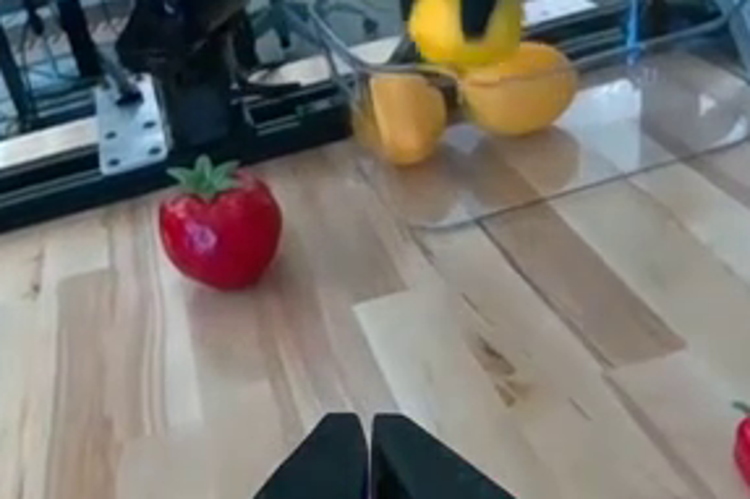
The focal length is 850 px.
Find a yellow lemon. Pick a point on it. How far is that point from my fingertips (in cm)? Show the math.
Where the fingertips would meet: at (374, 458), depth ~ 11.0 cm
Yellow lemon: at (518, 92), depth ~ 52.9 cm
Forward = object depth - fingertip depth = 52.9 - 11.0 = 41.9 cm
Right of the fingertips ~ 13.0 cm
Down from the fingertips ~ -15.5 cm
Straight-line distance = sqrt(forward**2 + right**2 + down**2) = sqrt(41.9**2 + 13.0**2 + (-15.5)**2) = 46.5 cm
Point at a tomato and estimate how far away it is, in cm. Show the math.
Position in the image: (218, 215)
Edge pixels: (163, 206), (278, 242)
Span in pixels = sqrt((278 - 163)**2 + (242 - 206)**2) = 121 px
True span ~ 6.6 cm
Depth = focal length * true span / span in pixels = 850 * 6.6 / 121 = 46.4 cm
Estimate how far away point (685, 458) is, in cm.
32.5
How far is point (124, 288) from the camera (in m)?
0.509
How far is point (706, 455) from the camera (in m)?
0.324
